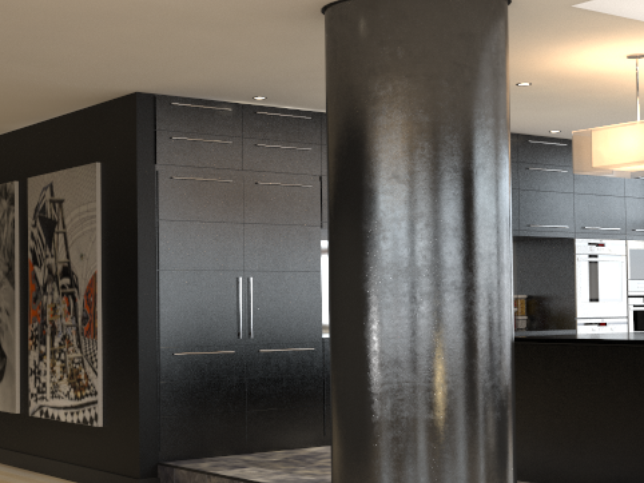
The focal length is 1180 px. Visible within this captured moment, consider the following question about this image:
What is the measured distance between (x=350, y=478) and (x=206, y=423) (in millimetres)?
2717

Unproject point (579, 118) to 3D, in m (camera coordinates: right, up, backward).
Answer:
(2.03, 0.98, -9.51)

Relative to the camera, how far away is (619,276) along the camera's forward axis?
36.1 feet

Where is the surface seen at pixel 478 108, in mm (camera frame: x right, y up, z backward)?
(730, 619, -5578)

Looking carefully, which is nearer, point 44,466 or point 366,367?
point 366,367

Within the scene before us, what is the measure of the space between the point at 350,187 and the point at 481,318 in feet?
2.85

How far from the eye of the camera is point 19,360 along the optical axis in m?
9.34

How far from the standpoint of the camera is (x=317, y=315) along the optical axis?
345 inches

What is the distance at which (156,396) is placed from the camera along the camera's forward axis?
25.9 ft

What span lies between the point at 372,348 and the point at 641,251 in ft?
20.8

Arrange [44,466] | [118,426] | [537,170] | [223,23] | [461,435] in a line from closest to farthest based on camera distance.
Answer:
[461,435] < [223,23] < [118,426] < [44,466] < [537,170]

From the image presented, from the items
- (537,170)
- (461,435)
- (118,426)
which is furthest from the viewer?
(537,170)

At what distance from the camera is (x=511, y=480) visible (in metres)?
5.58

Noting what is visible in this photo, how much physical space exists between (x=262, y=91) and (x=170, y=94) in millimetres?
635

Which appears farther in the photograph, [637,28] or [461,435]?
[637,28]

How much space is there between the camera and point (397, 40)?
557 centimetres

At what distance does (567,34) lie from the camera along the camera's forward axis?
6.55 meters

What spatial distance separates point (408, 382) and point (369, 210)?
2.71ft

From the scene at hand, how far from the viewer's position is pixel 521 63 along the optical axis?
7309 millimetres

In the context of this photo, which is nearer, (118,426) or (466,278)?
(466,278)

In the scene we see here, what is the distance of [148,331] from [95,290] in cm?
63

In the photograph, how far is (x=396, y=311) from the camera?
550cm

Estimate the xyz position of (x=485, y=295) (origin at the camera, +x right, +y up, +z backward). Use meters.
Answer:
(0.76, -0.25, -5.54)
